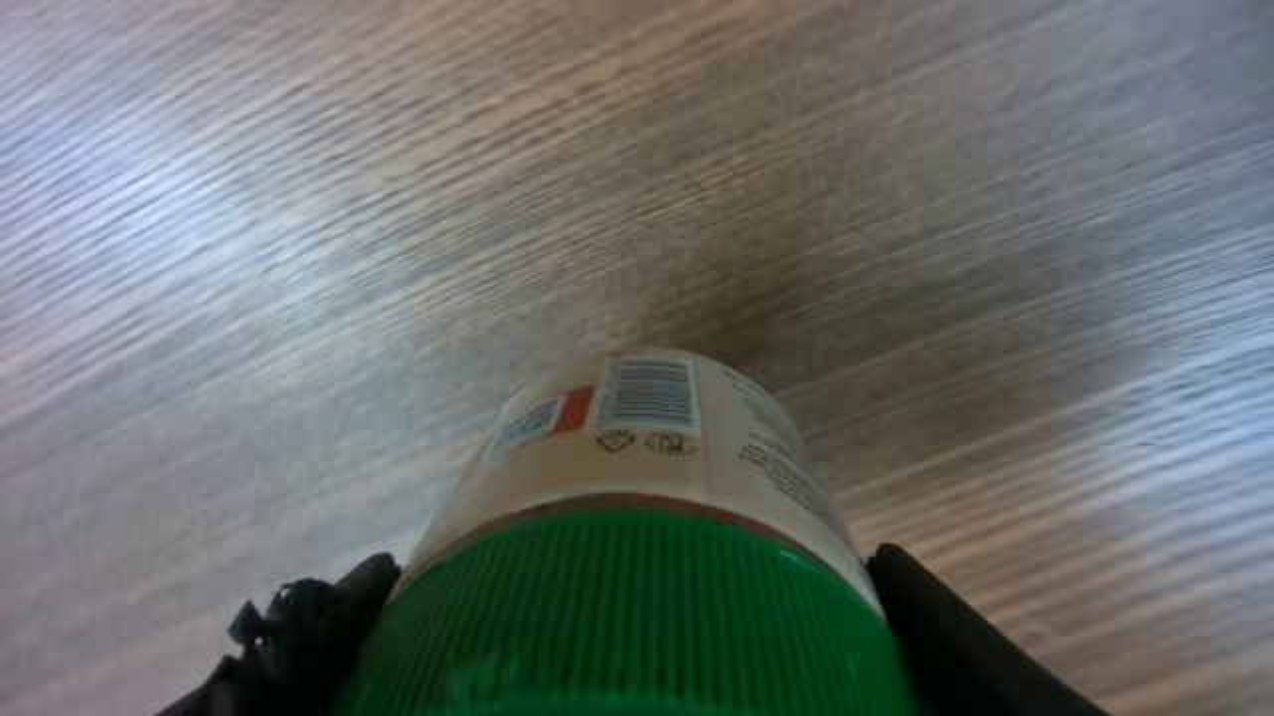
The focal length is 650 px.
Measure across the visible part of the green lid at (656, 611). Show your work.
Real size ≈ 5.7 cm
Opposite edges: (384, 613), (872, 611)
Size in the image = √((872 − 384)² + (613 − 611)²) = 488 px
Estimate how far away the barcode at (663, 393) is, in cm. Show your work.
Real size ≈ 1.4 cm
Opposite edges: (606, 390), (695, 395)
Size in the image = √((695 − 606)² + (395 − 390)²) = 89 px
Depth = focal length × real size ÷ size in the image = 650 × 1.4 ÷ 89 = 10.2 cm
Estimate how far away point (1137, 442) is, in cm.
17.6
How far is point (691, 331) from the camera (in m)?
0.170
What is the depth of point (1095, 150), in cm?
15.2
